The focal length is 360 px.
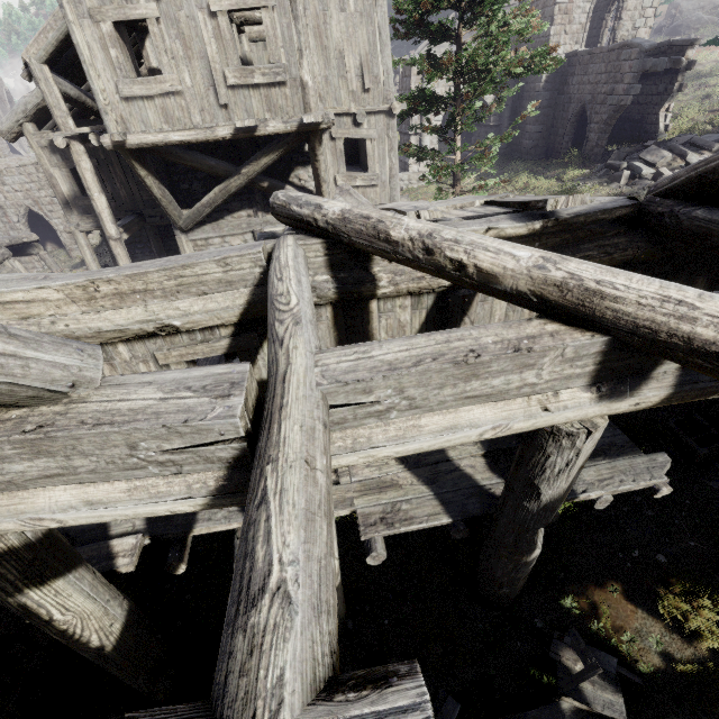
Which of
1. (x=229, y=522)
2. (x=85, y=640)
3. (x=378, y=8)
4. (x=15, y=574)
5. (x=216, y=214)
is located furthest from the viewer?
(x=216, y=214)

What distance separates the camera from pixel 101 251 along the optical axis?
2366 centimetres

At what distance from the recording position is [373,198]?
39.3 feet

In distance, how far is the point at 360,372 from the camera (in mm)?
2238

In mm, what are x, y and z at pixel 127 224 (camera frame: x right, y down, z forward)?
(-8006, -4672, 12406)

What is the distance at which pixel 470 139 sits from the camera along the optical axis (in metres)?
30.9

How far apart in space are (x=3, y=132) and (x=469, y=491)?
17347 millimetres

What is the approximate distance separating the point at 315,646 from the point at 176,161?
11.2 m

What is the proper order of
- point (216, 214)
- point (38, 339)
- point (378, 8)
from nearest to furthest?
point (38, 339)
point (378, 8)
point (216, 214)

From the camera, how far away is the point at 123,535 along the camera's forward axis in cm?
475

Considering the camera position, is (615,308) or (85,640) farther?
(85,640)

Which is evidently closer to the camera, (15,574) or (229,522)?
(15,574)

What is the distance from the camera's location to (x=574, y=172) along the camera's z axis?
18469 millimetres

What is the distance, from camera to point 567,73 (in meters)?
20.4

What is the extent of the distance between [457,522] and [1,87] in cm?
8250

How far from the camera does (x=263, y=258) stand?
408 cm

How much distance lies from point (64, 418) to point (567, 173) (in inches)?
918

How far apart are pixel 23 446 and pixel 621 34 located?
30948mm

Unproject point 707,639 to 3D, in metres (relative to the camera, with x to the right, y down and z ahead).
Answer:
(4.20, 3.38, 4.34)

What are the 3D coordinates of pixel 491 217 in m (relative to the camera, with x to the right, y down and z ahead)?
(1.70, -1.83, 4.62)

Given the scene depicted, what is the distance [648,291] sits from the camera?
7.01 feet

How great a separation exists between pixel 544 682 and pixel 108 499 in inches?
206

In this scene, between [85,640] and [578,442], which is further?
[85,640]
